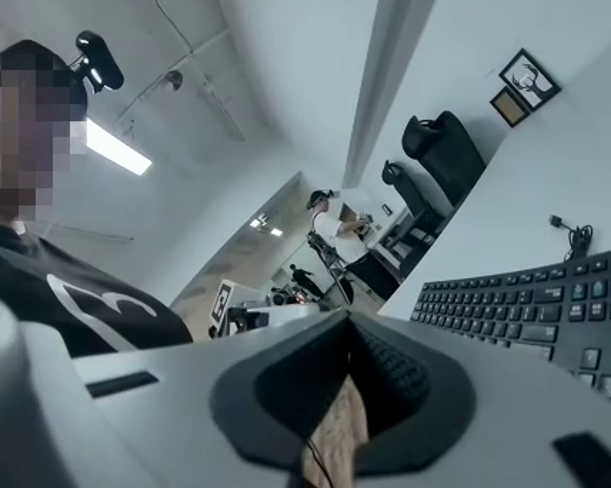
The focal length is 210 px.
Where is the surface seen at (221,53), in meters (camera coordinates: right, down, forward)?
(-0.917, -1.756, 1.619)

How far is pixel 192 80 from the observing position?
5.952 feet

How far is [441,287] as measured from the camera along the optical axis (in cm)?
32.2

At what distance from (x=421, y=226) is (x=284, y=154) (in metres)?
2.376

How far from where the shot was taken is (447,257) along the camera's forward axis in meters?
0.443

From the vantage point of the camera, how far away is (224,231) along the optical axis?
2985 mm

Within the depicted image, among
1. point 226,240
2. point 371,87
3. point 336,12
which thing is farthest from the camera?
point 226,240

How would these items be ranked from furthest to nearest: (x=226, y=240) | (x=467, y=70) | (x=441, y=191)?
(x=226, y=240) > (x=441, y=191) > (x=467, y=70)

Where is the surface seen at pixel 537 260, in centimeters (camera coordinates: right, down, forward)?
(28.9, 3.5, 17.9)

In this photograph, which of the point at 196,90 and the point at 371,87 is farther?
the point at 196,90

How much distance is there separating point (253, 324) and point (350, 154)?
1.809 metres

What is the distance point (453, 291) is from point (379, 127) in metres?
1.420

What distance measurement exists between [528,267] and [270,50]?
1.933 m

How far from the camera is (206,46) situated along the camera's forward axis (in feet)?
4.708

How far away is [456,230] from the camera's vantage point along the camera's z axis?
500 millimetres

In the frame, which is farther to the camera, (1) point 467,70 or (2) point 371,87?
(2) point 371,87

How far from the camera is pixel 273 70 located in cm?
151.4

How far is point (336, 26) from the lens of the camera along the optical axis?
0.704 meters

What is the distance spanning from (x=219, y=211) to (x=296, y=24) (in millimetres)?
2515

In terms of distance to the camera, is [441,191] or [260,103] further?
[260,103]

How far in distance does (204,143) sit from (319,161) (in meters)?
1.600

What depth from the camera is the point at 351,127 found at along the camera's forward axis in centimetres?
134.9

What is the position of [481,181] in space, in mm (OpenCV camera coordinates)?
(572, -192, 537)
